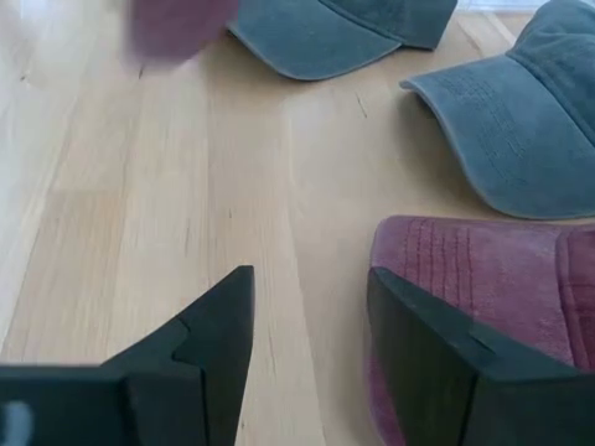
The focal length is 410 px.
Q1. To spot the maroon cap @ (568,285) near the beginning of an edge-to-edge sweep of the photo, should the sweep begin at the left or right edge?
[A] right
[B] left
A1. A

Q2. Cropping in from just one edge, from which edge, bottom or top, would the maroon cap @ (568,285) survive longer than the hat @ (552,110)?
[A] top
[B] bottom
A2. A

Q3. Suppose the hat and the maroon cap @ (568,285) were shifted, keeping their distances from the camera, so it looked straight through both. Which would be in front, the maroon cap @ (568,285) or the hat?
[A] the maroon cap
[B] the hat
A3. A

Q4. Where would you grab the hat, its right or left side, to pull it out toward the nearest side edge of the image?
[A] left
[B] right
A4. B

